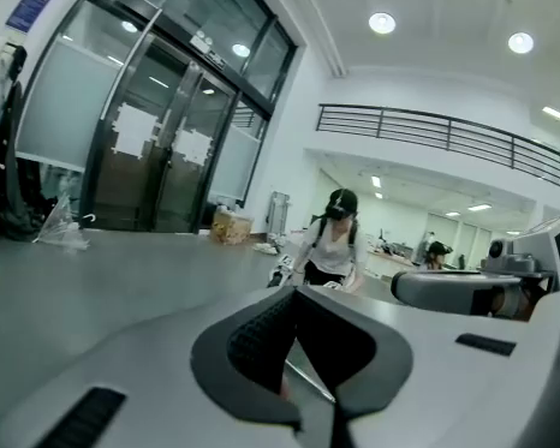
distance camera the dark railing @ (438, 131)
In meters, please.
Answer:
2.662 m
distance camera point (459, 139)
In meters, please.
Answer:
2.448 m
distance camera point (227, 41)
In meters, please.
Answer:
2.046 m
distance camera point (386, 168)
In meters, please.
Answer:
3.838 m
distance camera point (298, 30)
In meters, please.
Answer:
2.509 m
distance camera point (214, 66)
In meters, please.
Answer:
2.007 m
